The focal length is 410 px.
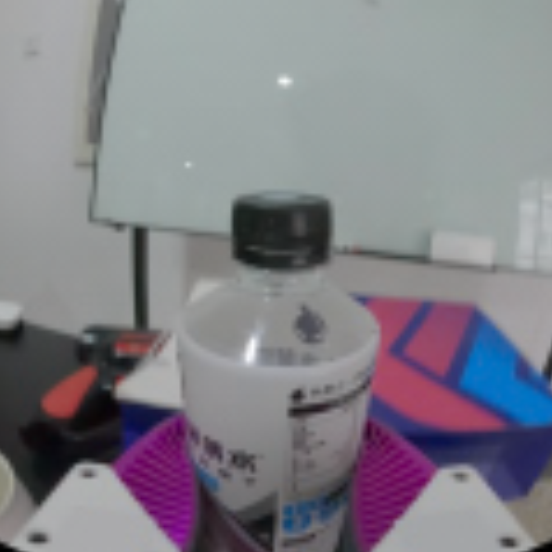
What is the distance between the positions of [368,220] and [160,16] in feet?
2.04

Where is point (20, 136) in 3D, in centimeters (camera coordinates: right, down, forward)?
(-97.8, -51.8, 125.9)

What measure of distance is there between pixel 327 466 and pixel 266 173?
27.64 inches

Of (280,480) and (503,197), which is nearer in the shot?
(280,480)

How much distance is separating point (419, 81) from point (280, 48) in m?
0.28

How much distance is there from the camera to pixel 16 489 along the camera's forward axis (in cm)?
20.4

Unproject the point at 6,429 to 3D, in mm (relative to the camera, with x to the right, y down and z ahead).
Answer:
(-295, 174, 350)

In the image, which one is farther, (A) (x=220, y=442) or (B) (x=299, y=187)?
(B) (x=299, y=187)

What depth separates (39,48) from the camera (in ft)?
3.74

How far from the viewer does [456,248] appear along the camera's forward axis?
0.70 metres

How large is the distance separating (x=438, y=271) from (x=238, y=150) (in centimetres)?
74.1

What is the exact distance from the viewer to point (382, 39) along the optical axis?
0.68 m

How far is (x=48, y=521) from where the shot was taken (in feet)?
0.23

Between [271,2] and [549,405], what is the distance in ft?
2.70

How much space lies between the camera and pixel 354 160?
73.5 cm

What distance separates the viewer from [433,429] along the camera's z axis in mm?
294

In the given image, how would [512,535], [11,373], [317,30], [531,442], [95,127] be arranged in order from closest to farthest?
1. [512,535]
2. [531,442]
3. [11,373]
4. [317,30]
5. [95,127]

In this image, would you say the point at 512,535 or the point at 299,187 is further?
the point at 299,187

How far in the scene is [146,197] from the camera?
800 mm

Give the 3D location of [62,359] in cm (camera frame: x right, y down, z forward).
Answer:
(-29.7, 12.0, 50.3)

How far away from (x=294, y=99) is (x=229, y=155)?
0.17 meters

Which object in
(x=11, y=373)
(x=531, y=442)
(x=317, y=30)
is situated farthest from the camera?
(x=317, y=30)

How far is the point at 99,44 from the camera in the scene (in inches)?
43.10
